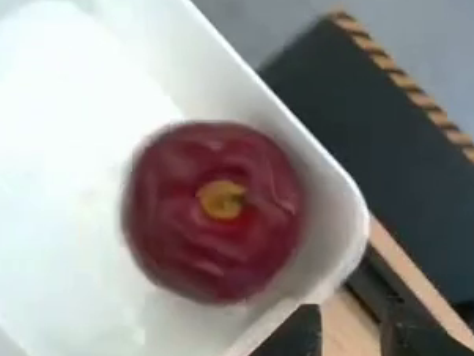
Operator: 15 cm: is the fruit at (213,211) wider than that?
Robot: nope
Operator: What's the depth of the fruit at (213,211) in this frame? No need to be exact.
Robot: approx. 17 cm
